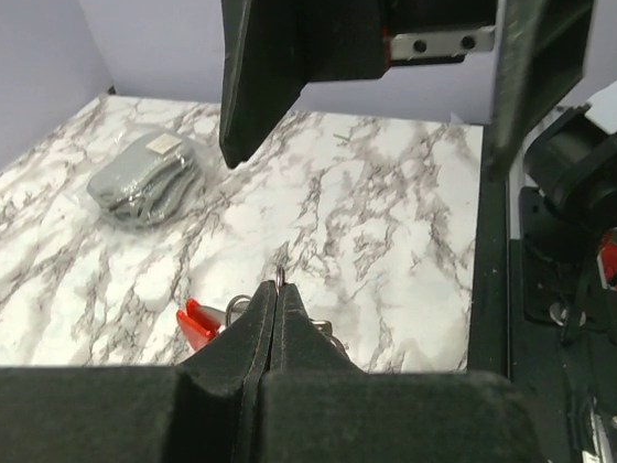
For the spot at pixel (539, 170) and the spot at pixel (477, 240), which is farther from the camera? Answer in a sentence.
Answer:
The spot at pixel (477, 240) is further.
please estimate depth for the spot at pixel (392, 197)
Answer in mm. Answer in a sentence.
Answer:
I'd say 550 mm.
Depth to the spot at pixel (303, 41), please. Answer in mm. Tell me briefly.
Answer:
199 mm or so.
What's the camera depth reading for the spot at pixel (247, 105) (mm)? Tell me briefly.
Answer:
Roughly 162 mm from the viewpoint.
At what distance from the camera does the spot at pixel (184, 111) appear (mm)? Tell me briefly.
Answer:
Approximately 758 mm.
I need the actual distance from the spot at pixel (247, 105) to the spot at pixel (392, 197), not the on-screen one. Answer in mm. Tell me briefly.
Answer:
About 409 mm.
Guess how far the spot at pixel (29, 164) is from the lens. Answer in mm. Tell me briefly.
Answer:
674 mm or so.
